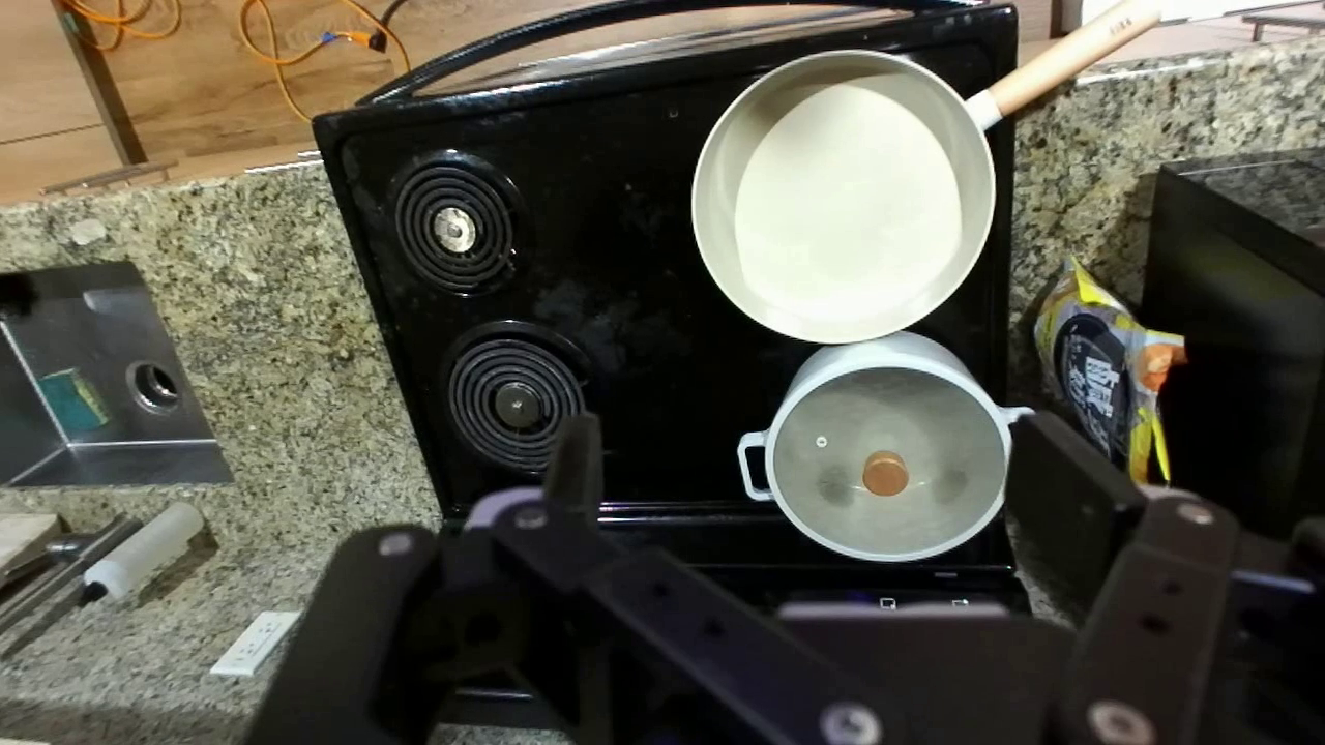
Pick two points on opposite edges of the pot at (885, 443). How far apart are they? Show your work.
Real size ~ 26.0 cm
Opposite edges: (793, 382), (987, 525)
Size in the image = sqrt((987 - 793)**2 + (525 - 382)**2) = 241 px
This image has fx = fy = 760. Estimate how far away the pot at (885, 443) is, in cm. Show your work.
Depth = focal length * real size / size in the image = 760 * 26.0 / 241 = 82.0 cm
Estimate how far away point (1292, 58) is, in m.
0.718
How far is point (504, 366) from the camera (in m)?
0.958
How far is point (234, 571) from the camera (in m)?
1.224
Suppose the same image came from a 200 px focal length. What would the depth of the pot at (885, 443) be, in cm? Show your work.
Depth = focal length * real size / size in the image = 200 * 26.0 / 241 = 21.6 cm
